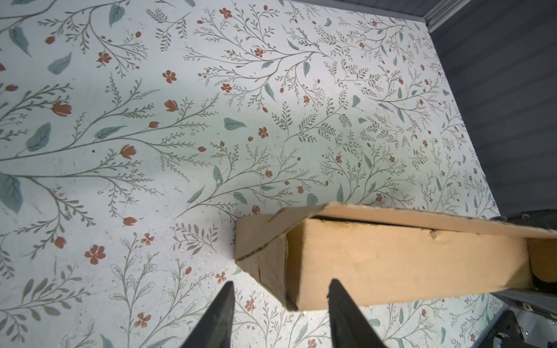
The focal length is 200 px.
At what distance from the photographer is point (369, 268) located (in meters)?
0.129

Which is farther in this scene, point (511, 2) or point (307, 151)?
point (511, 2)

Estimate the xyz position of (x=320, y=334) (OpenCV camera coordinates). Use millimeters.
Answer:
(59, 208, 283)

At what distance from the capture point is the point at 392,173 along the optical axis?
1.345 ft

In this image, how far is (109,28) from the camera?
26.1 centimetres

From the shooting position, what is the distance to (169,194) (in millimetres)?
248

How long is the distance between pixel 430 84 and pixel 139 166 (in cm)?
67.7

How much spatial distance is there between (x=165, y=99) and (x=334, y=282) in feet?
0.929

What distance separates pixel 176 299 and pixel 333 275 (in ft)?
0.644

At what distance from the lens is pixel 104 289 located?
0.208 metres

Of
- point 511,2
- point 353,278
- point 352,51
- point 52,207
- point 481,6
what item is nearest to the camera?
point 353,278

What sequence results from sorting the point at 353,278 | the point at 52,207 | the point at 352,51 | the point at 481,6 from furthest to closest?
the point at 481,6 → the point at 352,51 → the point at 52,207 → the point at 353,278

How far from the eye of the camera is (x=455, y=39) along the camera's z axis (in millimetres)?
614

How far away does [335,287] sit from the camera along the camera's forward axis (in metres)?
0.087

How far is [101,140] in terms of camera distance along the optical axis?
233 mm

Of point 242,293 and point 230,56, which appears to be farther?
point 230,56

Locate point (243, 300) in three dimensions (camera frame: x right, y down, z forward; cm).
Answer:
(-4.3, 14.7, 25.5)

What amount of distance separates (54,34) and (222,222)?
0.277 metres

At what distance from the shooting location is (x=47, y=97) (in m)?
0.222

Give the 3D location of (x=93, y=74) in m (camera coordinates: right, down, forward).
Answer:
(-0.216, -0.108, 0.244)

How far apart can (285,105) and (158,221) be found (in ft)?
0.788

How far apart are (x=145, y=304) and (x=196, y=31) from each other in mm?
338

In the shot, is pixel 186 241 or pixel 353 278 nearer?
pixel 353 278
